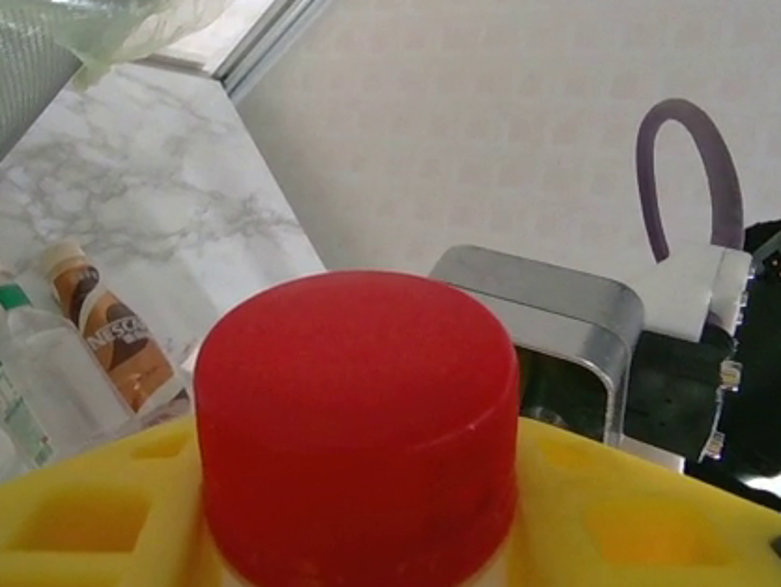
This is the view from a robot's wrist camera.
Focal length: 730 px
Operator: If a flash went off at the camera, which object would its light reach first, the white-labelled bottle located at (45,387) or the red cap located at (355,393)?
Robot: the red cap
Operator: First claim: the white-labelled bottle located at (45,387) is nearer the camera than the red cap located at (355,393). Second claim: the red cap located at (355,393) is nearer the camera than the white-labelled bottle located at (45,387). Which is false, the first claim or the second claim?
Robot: the first claim
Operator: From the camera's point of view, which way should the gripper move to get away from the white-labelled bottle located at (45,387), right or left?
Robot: right
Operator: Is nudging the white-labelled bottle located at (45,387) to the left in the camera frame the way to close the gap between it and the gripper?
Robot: no
